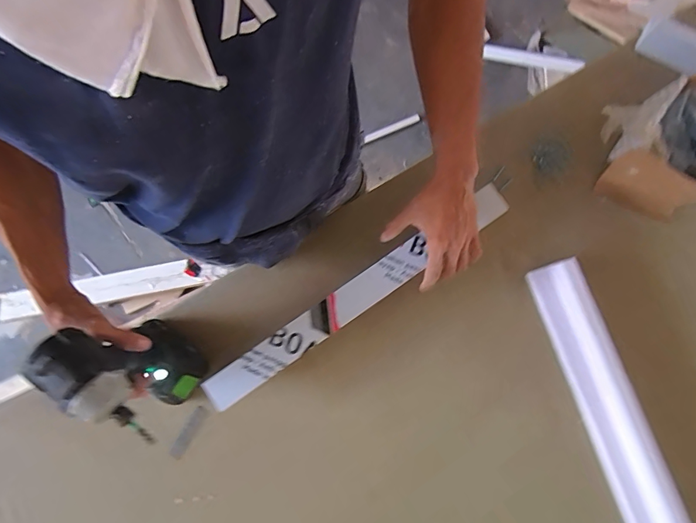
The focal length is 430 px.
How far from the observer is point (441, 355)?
2.191 feet

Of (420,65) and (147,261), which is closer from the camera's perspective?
(420,65)

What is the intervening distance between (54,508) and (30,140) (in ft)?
2.174

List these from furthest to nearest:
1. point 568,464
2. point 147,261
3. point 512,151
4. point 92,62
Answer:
1. point 147,261
2. point 512,151
3. point 568,464
4. point 92,62

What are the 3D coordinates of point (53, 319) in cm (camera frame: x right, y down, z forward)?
(-33.7, 6.7, 49.1)

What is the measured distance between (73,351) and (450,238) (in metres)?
0.442

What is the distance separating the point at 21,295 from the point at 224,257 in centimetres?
112.9

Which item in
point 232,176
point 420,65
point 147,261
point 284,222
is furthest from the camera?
point 147,261

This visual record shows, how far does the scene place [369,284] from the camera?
608mm

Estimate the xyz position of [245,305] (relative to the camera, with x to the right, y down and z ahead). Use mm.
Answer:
(-163, 71, 686)

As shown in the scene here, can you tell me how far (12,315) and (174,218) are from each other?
1.280 meters

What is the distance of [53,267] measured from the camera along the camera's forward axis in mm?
490

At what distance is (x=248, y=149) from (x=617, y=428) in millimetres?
600

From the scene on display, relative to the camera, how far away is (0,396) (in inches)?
51.11

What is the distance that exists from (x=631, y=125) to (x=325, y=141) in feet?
1.613

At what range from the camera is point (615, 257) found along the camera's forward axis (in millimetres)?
660

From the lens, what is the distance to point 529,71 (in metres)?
1.501

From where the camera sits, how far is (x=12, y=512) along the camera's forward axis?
636 mm

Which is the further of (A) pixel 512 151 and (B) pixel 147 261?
(B) pixel 147 261

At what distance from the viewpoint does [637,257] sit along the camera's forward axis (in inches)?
25.76

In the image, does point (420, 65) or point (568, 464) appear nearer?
point (420, 65)

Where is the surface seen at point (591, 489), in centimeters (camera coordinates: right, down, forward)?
(33.0, 30.9, 58.3)

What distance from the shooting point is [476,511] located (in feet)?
1.980
